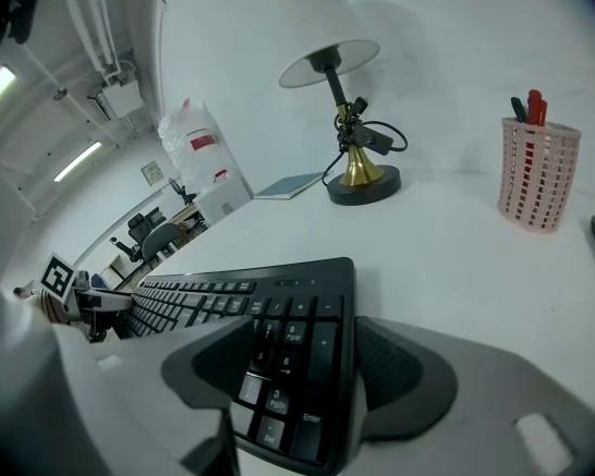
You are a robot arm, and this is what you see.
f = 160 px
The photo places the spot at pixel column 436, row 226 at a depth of 15 cm.
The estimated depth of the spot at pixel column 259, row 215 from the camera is 40 cm.
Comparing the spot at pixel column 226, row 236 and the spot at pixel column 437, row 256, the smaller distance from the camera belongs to the spot at pixel column 437, row 256.
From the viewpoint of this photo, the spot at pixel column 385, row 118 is 24 cm away.
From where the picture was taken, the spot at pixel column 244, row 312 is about 12 cm away.
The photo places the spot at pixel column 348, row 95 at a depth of 26 cm.
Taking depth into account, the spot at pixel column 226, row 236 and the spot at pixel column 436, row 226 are 39 cm apart.
